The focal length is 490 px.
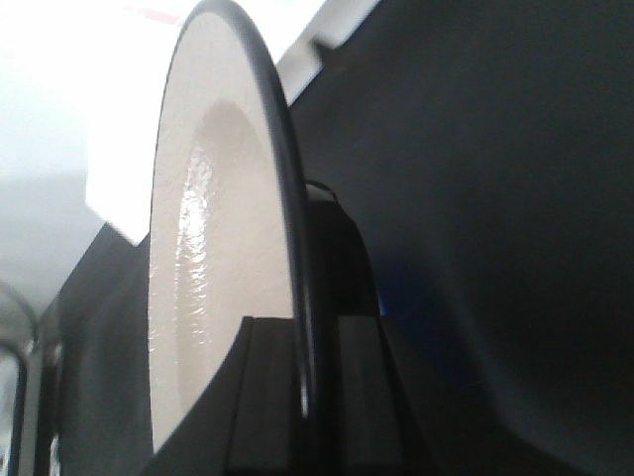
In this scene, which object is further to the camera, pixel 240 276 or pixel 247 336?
pixel 240 276

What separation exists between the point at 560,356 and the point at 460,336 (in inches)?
2.11

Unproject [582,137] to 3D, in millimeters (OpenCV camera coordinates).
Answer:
(135, -43, 251)

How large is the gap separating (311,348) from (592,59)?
24.4 cm

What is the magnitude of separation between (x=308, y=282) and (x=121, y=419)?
0.619 metres

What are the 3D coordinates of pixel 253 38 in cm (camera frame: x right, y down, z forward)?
(-1.6, -4.8, 13.0)

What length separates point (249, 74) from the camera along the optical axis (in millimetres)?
129

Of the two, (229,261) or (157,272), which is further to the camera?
(157,272)

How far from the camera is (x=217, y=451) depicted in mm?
70

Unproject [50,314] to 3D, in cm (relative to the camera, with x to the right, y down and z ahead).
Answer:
(-54.4, 18.9, 102.5)

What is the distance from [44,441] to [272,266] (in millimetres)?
769

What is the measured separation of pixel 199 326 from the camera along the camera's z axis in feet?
0.793

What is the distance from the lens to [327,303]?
99mm

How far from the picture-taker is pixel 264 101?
0.395 ft

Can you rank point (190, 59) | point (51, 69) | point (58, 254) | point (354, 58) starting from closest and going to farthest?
point (190, 59)
point (354, 58)
point (51, 69)
point (58, 254)

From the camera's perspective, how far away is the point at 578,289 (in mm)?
240

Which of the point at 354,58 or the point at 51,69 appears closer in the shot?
the point at 354,58

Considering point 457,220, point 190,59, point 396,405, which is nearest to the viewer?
point 396,405

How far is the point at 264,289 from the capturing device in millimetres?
187

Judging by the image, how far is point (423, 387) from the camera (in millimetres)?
81

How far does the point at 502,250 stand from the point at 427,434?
0.735ft

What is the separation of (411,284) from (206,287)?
136 mm

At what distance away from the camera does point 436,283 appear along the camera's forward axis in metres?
0.298
